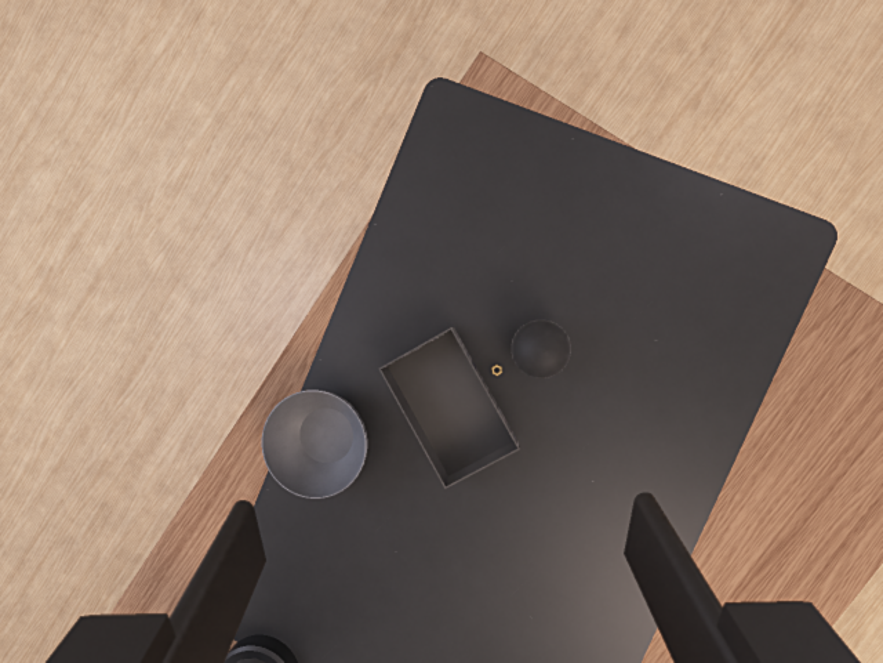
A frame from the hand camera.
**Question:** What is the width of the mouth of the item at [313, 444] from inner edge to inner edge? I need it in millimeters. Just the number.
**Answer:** 106

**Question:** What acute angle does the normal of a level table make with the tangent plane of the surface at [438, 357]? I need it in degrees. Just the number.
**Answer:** 90

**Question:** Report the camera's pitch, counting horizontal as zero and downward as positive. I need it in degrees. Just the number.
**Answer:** 84

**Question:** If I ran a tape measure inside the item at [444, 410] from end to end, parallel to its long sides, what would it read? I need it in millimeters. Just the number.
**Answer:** 132

